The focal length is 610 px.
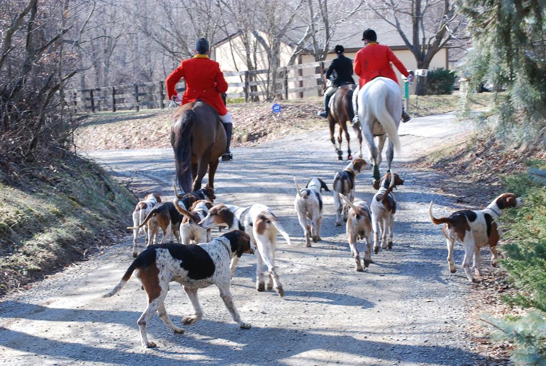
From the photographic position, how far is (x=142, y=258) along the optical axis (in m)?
5.50

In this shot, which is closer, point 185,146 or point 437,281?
point 437,281

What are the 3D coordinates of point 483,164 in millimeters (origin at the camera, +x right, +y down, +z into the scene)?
(4452, -383, 12984)

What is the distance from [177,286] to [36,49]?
6699 mm

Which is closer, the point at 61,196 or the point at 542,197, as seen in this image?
the point at 542,197

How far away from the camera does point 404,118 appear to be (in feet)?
40.0

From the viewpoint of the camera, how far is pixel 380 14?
29594mm

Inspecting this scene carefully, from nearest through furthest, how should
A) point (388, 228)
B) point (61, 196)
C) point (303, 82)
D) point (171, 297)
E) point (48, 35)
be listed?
point (171, 297)
point (388, 228)
point (61, 196)
point (48, 35)
point (303, 82)

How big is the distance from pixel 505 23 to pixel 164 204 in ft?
16.4

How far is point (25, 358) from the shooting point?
5.39 metres

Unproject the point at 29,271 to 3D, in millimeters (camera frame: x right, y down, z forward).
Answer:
(-3145, 1148, 7930)

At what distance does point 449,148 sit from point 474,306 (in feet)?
31.8

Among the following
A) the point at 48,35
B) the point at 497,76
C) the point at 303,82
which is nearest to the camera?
the point at 497,76

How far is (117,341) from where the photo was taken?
5.72 metres

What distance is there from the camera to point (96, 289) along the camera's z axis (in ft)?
24.3

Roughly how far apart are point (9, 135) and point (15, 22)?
73.8 inches

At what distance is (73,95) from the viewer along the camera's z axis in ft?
43.8

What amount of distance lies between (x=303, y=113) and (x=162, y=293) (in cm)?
1976

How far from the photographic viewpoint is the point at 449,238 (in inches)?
282

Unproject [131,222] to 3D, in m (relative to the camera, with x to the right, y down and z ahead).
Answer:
(-2.59, 0.73, 11.30)

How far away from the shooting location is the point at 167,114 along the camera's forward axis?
28969 mm

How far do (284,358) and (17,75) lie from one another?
8055 mm

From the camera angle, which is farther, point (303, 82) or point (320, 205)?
point (303, 82)
